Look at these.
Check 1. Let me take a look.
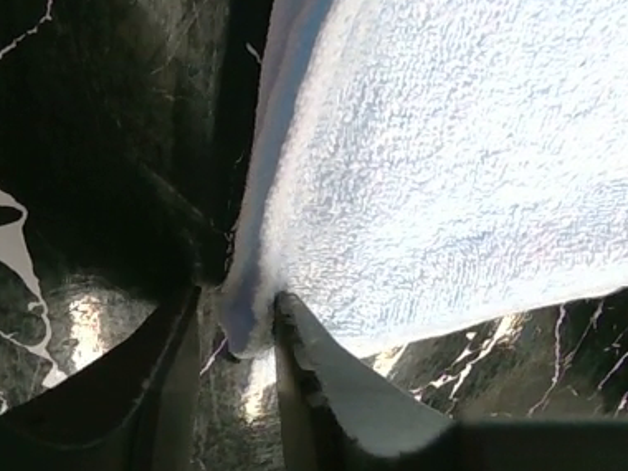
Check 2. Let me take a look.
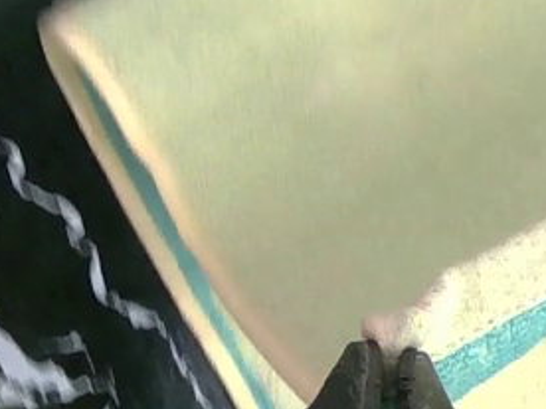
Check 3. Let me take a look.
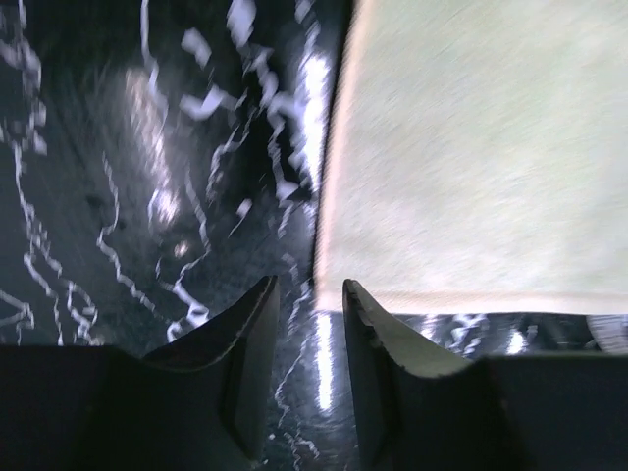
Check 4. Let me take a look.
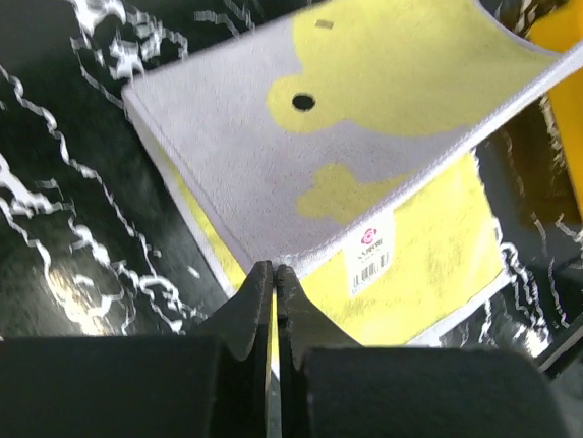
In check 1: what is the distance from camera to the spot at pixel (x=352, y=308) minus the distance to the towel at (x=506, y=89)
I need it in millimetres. 23 mm
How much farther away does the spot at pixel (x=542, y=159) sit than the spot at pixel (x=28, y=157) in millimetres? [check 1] 55 mm
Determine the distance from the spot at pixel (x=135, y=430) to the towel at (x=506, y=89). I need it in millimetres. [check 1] 111 mm
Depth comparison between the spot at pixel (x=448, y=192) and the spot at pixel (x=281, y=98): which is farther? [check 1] the spot at pixel (x=448, y=192)
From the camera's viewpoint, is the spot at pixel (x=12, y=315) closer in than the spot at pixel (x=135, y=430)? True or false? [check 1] false
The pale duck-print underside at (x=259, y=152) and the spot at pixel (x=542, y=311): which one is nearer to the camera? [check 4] the pale duck-print underside at (x=259, y=152)
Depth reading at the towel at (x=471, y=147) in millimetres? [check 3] 180 mm
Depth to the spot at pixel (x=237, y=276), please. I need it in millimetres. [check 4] 283 mm
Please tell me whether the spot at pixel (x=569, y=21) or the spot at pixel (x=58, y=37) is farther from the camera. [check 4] the spot at pixel (x=569, y=21)
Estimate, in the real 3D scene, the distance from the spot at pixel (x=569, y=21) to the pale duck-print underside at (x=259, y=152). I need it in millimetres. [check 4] 294 mm
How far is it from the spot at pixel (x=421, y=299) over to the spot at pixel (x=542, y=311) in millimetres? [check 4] 170 mm
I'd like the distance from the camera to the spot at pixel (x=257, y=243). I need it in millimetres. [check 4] 192 mm
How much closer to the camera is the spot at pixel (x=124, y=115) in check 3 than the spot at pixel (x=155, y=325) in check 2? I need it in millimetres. 103 mm
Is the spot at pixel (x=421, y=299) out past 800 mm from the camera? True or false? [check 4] false
